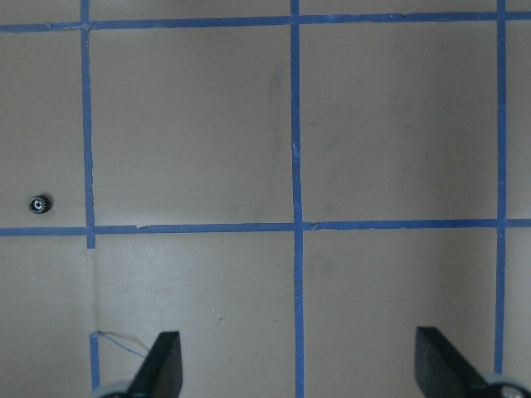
Determine the displacement, expressed in the gripper frame, that brings the fingertips to the small dark bearing gear. In meters, please. 0.28 metres to the left, 0.02 metres up, 0.29 metres forward
